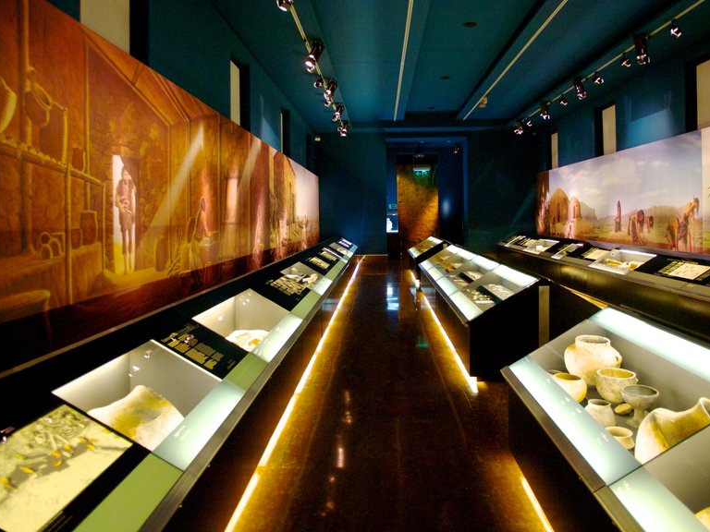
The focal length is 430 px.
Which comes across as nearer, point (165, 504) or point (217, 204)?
point (165, 504)

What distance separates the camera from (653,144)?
6.76 meters

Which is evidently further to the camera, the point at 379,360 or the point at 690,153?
the point at 690,153

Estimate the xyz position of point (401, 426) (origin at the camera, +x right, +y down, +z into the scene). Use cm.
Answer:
(35, 119, 318)

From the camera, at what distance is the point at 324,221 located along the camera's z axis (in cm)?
1359

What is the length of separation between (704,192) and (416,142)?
31.4 feet

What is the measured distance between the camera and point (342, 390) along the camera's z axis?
3917 millimetres

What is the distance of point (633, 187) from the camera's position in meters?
7.39

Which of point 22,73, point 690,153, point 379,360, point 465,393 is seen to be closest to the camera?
point 22,73

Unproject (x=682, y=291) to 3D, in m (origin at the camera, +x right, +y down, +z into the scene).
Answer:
(3.48, 0.27, 4.31)

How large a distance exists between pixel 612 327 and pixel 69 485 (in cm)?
216

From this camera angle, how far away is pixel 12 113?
216cm

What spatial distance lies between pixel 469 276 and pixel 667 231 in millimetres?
3903

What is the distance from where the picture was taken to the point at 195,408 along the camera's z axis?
1.92 m

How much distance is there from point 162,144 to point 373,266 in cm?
957

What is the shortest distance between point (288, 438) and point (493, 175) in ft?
37.7

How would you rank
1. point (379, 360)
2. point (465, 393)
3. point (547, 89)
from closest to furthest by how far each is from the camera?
1. point (465, 393)
2. point (379, 360)
3. point (547, 89)

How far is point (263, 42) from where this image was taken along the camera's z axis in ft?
21.2

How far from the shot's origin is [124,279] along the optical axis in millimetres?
3123

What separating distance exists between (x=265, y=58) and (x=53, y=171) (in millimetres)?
5456

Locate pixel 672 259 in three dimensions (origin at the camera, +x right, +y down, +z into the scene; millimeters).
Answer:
(4139, -79, 5305)

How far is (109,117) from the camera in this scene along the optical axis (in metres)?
2.91

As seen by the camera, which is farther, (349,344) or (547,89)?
(547,89)
